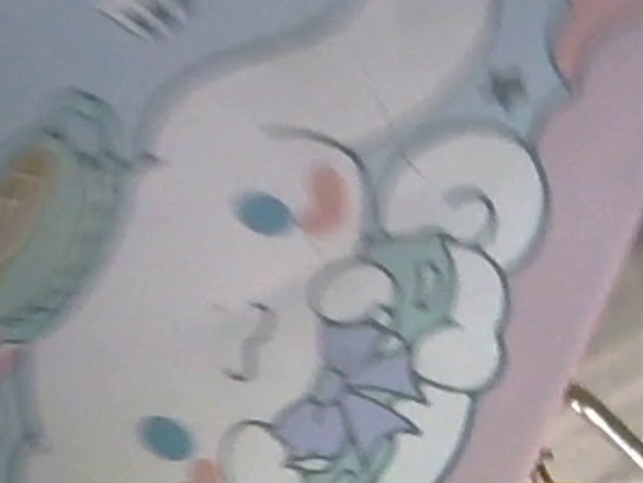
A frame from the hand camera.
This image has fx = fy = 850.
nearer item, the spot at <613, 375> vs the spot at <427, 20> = The spot at <427, 20>.
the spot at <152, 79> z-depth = 0.124 m.
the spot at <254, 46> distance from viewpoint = 0.123 m.
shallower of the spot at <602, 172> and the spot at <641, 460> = The spot at <602, 172>.
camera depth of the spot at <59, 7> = 0.125 m.
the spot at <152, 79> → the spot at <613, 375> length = 0.117 m.
